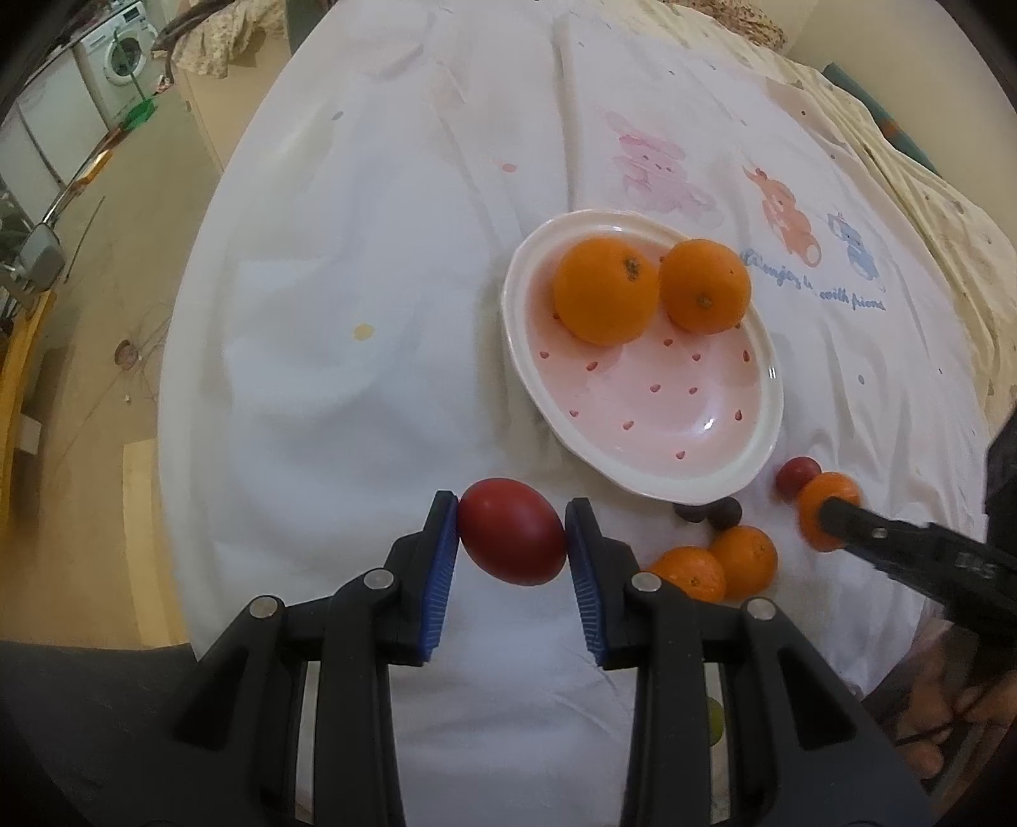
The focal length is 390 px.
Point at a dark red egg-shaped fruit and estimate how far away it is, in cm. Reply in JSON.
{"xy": [511, 539], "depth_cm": 10.6}
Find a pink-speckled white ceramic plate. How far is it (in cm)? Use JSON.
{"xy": [750, 473], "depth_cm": 19.4}
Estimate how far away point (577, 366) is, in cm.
22.1
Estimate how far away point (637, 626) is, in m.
0.07
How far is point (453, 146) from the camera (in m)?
0.25
